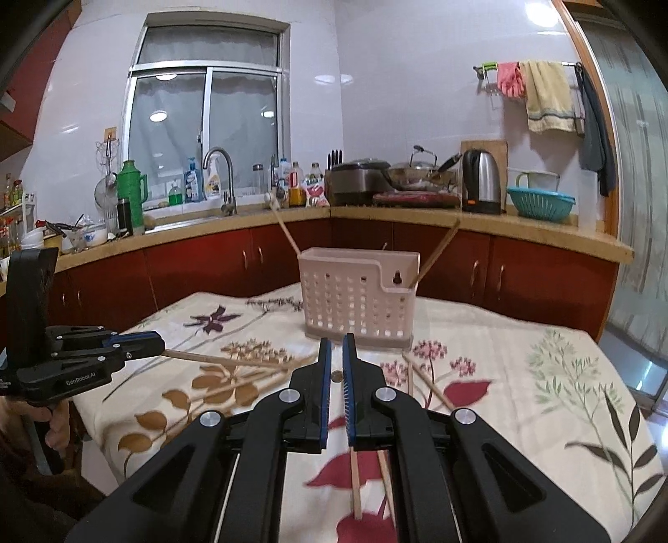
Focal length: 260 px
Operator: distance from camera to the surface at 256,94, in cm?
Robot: 142.3
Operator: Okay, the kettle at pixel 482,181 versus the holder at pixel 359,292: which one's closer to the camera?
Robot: holder
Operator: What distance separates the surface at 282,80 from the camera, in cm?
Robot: 139.6
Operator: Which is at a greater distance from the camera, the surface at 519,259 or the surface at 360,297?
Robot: surface at 519,259
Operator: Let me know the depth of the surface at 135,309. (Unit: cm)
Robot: 68.8
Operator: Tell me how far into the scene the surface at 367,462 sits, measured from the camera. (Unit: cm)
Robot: 20.5
